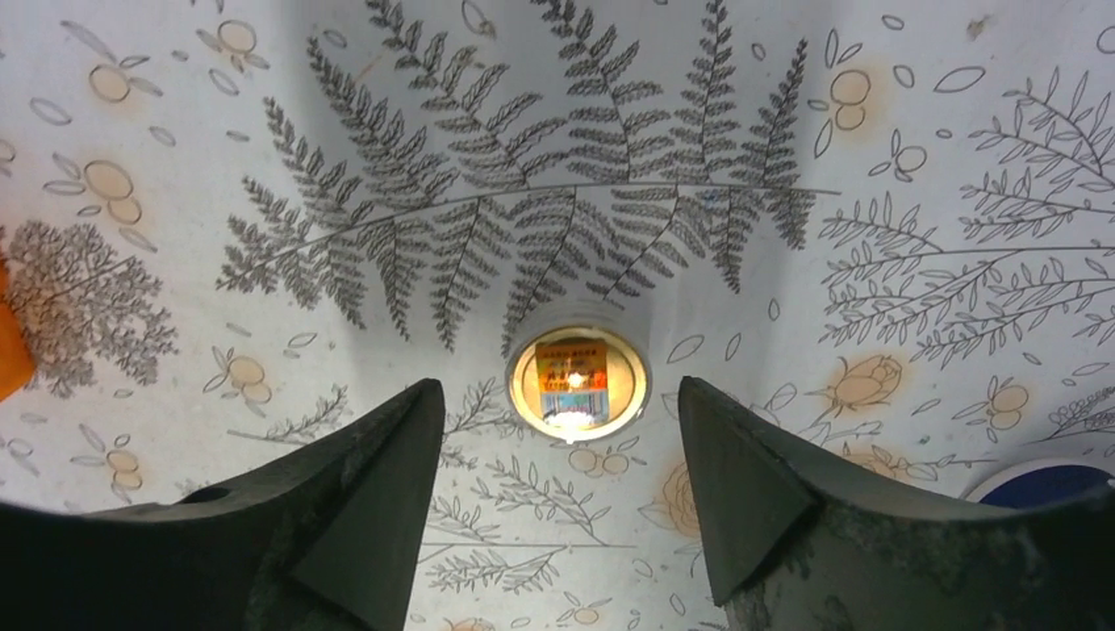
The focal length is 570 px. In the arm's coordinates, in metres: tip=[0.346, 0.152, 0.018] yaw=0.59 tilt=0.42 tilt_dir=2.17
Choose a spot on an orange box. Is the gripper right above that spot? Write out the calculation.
Orange box: at (17, 364)
Where the gripper would land: (559, 388)
Gap right in the picture ~ -0.155 m
Gap up in the picture ~ 0.003 m
Picture right, in the arm's axes = (cos(yaw), sin(yaw)) = (cos(0.59), sin(0.59)) = (0.831, 0.556)
Picture up, in the arm's axes = (-sin(yaw), cos(yaw)) = (-0.556, 0.831)
Move = gap right * picture right + gap up * picture up = -0.155 * (0.831, 0.556) + 0.003 * (-0.556, 0.831) = (-0.130, -0.084) m
Goal = tip + move = (0.346, 0.152) + (-0.130, -0.084) = (0.216, 0.068) m
Distance to move = sqrt((-0.130)**2 + (-0.084)**2) = 0.155 m
Lined up (within 0.02 m)? 0.155 >= 0.02, so no
